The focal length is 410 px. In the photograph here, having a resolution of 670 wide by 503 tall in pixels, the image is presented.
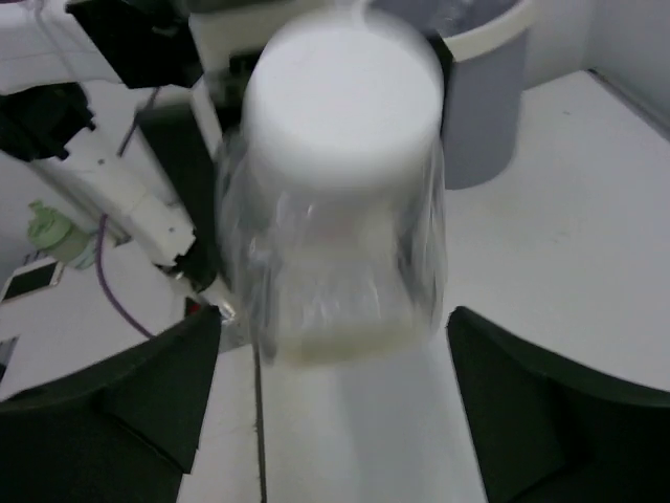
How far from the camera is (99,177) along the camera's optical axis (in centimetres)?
46.1

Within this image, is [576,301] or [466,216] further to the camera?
[466,216]

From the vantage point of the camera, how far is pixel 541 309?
53.4cm

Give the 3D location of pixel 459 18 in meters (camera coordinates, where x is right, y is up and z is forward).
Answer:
(0.188, 0.386, 0.661)

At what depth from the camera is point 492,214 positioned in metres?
0.650

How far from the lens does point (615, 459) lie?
60mm

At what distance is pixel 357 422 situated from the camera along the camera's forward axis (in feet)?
1.704

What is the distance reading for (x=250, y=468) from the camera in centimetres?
52.1

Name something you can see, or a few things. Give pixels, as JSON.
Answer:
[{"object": "blurred bottle", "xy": [335, 241]}]

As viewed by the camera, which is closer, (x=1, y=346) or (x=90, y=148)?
(x=90, y=148)

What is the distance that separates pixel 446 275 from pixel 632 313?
233mm

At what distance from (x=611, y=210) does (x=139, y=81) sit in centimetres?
61.5

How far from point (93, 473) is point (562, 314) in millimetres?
556

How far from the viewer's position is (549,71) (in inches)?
34.57

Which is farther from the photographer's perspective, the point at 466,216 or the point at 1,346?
the point at 1,346

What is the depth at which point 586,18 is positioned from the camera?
0.803 meters

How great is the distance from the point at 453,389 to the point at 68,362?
66.9 centimetres

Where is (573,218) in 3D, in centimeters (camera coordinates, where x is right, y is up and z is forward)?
(33.9, 5.6, 60.1)
